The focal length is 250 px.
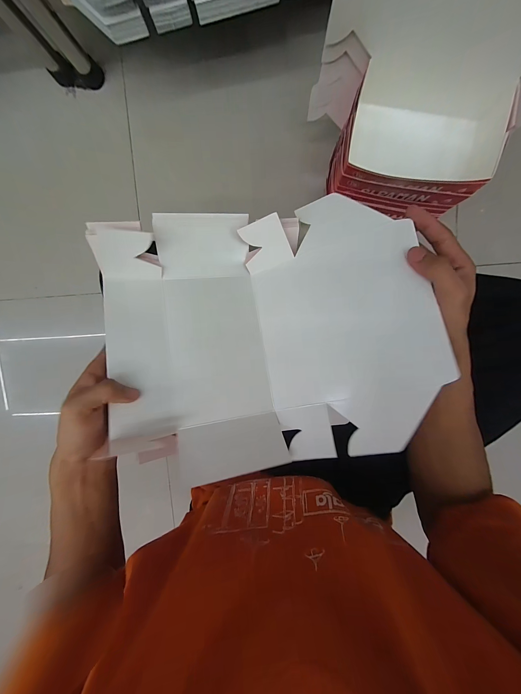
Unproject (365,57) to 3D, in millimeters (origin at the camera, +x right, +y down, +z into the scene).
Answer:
(125, -343, 301)

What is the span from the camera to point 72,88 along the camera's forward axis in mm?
490

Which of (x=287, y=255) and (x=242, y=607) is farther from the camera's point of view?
(x=287, y=255)

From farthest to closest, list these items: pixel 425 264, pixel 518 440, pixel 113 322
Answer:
1. pixel 518 440
2. pixel 113 322
3. pixel 425 264

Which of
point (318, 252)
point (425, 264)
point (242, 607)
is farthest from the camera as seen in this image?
point (318, 252)

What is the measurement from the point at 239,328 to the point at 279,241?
11.3 centimetres

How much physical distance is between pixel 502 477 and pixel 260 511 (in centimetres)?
34.9

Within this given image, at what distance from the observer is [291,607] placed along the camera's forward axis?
0.20 m

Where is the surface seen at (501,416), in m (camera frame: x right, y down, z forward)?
(0.334, 0.096, 0.352)

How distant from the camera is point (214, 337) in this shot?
310 millimetres

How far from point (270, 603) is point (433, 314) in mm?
287

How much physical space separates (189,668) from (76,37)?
0.84 metres

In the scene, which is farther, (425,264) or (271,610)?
(425,264)

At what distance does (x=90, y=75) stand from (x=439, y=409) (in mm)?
806

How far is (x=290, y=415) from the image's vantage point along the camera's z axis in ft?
0.94

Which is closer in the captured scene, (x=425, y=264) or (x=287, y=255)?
(x=425, y=264)

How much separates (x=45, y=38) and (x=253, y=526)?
79.7 centimetres

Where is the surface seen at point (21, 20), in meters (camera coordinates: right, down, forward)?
(-0.369, -0.506, 0.393)

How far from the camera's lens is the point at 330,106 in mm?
385

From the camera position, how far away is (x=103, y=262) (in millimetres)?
264

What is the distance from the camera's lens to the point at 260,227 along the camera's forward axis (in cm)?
28.9

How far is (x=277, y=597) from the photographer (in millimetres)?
206

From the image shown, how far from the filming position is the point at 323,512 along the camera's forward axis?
27.5 cm
